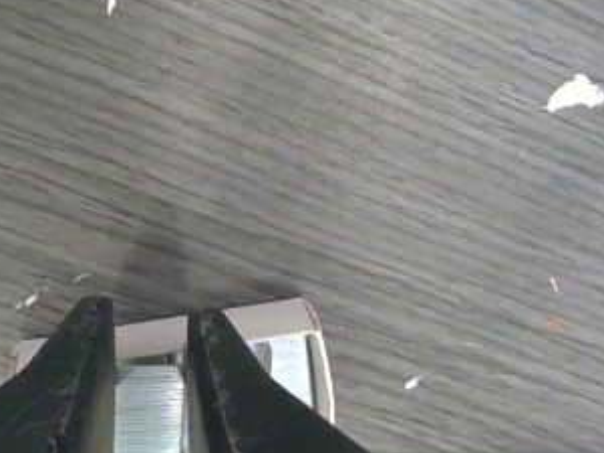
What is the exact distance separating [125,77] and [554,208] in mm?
83

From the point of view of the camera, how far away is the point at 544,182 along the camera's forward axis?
0.167 meters

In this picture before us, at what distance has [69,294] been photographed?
156 millimetres

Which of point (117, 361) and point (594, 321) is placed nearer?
point (117, 361)

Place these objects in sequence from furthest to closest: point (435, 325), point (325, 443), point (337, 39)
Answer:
point (435, 325) → point (337, 39) → point (325, 443)

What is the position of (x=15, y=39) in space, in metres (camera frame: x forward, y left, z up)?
(0.136, 0.047, 0.031)

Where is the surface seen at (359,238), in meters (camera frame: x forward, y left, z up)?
(0.164, -0.010, -0.002)

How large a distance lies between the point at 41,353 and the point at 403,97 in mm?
77

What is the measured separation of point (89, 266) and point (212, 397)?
0.063 metres

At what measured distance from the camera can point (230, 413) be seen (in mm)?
94

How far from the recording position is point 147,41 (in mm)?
141

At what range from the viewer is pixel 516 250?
172 millimetres

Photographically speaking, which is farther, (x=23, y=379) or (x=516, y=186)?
(x=516, y=186)

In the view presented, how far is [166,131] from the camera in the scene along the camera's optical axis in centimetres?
14.8

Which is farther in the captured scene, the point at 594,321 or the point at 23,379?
the point at 594,321

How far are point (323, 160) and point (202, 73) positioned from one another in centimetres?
2.7

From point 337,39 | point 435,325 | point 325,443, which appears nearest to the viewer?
point 325,443

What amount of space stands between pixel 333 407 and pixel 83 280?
57mm

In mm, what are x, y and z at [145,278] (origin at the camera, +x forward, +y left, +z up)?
(158, 29, -10)

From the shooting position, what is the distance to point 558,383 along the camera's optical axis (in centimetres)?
18.6

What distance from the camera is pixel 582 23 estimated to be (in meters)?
0.156

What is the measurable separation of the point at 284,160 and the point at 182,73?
2.4 centimetres

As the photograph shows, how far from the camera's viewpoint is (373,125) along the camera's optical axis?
0.156 meters
